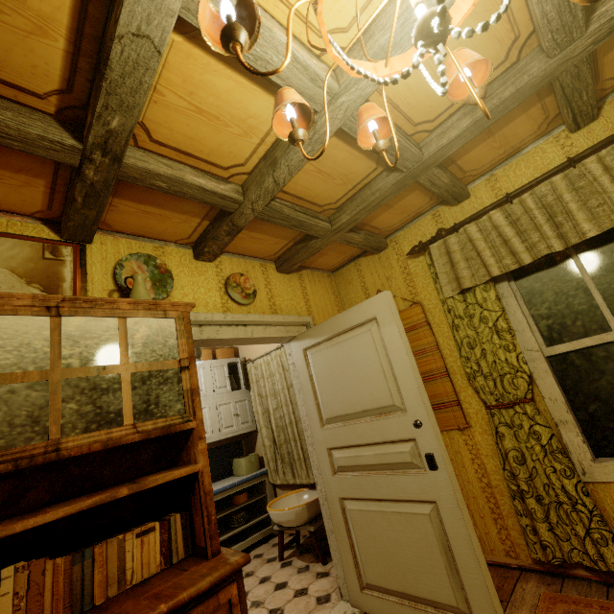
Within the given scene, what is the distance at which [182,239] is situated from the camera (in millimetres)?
2398

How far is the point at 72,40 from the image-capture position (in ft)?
3.68

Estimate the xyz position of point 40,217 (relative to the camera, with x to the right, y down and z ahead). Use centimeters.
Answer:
(-161, -54, 186)

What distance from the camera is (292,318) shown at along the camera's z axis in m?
2.85

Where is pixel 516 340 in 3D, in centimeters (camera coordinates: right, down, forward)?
(155, 24, 226)

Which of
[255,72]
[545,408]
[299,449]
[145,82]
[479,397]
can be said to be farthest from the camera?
[299,449]

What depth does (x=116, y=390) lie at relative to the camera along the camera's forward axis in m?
1.39

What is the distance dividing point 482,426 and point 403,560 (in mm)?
1151

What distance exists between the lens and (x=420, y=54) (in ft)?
2.36

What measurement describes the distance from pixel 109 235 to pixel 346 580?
306 cm

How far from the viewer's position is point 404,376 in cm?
206

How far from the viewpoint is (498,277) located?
243 cm

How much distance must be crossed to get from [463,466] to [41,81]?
11.5ft

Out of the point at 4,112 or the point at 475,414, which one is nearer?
the point at 4,112

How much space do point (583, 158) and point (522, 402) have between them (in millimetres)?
1699

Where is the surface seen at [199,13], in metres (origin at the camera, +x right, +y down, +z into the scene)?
(-0.26, -0.72, 0.75)

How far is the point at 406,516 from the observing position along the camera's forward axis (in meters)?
2.01

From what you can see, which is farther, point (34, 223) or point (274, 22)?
point (34, 223)

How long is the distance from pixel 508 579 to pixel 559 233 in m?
2.47

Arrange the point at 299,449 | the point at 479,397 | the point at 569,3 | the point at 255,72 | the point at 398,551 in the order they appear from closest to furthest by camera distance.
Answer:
the point at 255,72 → the point at 569,3 → the point at 398,551 → the point at 479,397 → the point at 299,449

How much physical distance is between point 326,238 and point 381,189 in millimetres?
629

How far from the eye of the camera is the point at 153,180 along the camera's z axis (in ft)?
5.45

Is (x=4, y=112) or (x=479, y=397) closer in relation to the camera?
(x=4, y=112)
